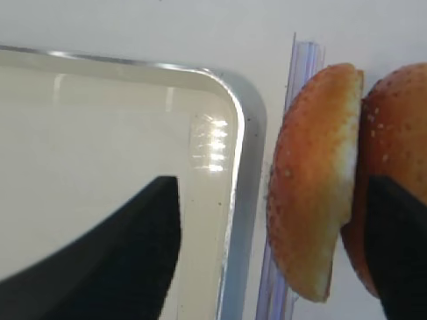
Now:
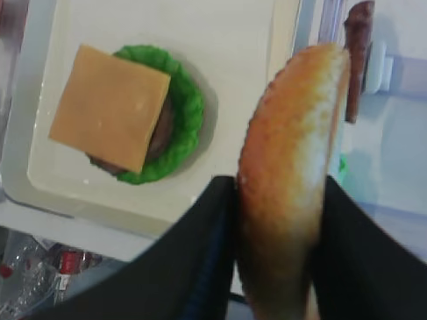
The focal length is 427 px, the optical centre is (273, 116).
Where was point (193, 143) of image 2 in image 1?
out of view
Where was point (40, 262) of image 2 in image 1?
out of view
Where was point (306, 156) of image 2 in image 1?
moved
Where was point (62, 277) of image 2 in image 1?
out of view
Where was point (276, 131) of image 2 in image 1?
moved
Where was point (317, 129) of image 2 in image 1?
moved
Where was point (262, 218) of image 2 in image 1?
moved
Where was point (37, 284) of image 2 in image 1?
out of view
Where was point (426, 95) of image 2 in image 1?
out of view
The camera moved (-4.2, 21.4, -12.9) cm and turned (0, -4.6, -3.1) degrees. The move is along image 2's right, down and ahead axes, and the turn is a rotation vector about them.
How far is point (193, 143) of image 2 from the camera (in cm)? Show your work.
Same point in image 1: out of view, so can't triangulate
Depth by eye ~ 36.1 cm
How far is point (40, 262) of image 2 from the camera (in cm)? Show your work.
Same point in image 1: out of view, so can't triangulate
Depth by eye ~ 100.0 cm
